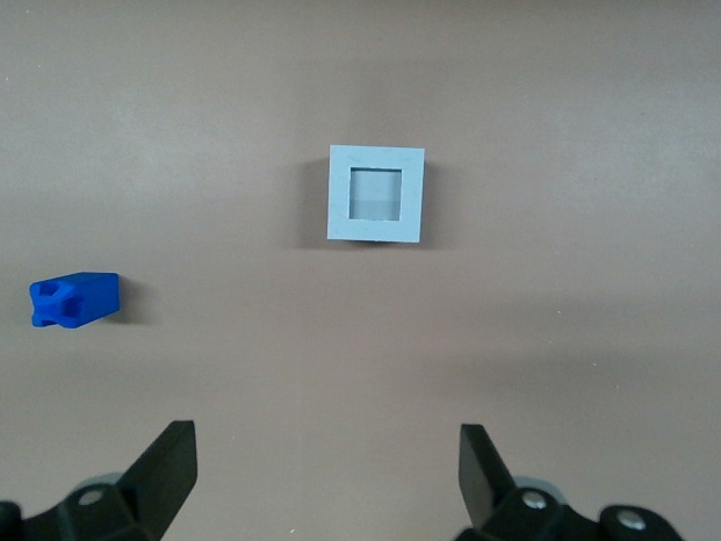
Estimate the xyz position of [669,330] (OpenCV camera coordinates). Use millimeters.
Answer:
(371, 72, 530)

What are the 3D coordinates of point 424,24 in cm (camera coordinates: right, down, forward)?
(7.0, -27.0, 48.6)

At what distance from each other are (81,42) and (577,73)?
1.811 ft

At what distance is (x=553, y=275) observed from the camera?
0.522 meters

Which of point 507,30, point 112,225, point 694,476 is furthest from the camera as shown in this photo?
point 694,476

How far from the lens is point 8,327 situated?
0.537m

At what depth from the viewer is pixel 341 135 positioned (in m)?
0.503

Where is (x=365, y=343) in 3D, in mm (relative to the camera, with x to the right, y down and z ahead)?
(6, 87, 535)

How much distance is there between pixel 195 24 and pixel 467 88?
30.8cm

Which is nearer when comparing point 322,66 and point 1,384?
point 322,66

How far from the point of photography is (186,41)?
491mm

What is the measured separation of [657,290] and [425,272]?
0.278m

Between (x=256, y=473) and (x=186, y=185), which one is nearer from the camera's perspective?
(x=186, y=185)

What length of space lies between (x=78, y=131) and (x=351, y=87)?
31.4 cm

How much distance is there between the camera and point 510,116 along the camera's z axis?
0.498m

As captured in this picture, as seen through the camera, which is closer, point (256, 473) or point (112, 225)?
point (112, 225)

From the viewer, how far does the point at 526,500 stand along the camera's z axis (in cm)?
9.4

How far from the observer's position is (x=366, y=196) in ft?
1.455

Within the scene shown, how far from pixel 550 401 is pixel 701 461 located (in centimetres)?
21.0

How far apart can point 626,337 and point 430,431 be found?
262 millimetres

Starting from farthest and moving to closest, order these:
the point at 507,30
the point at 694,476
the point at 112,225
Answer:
1. the point at 694,476
2. the point at 112,225
3. the point at 507,30

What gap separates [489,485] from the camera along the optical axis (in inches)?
4.09

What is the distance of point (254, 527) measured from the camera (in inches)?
22.43
